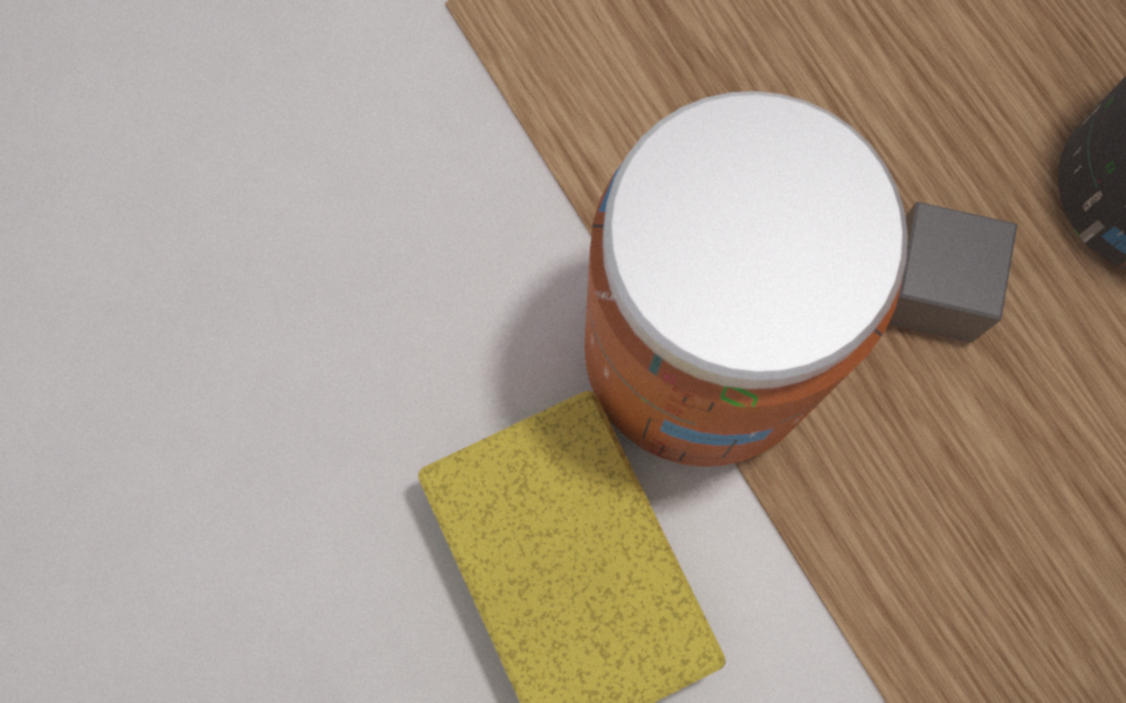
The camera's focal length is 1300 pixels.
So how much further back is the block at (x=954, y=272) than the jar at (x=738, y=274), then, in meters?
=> Around 0.107 m.
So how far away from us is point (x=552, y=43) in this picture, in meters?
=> Around 0.490 m.
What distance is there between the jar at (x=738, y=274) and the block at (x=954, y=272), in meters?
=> Around 0.138 m.
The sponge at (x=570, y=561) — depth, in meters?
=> Around 0.420 m.
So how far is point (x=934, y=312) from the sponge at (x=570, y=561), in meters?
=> Around 0.149 m.
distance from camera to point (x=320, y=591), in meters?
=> Around 0.446 m.
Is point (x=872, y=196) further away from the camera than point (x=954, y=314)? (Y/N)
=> N.
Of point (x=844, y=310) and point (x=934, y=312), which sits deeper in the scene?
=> Point (x=934, y=312).
